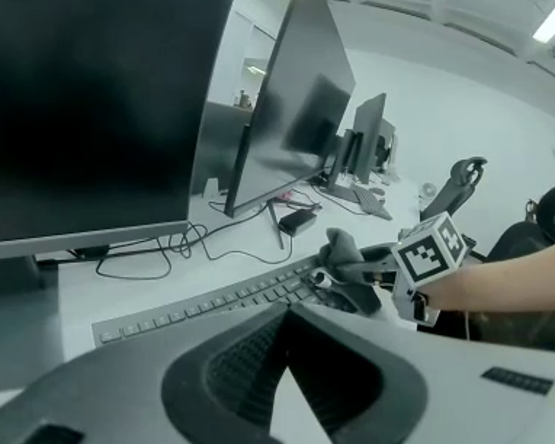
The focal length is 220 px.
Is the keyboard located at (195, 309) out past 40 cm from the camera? No
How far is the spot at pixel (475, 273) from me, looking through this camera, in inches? Approximately 9 in
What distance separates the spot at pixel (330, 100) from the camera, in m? Approximately 0.51 m
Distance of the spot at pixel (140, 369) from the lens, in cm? Approximately 5 cm
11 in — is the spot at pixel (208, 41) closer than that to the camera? Yes
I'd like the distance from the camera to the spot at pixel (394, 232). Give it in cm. Approximately 75 cm
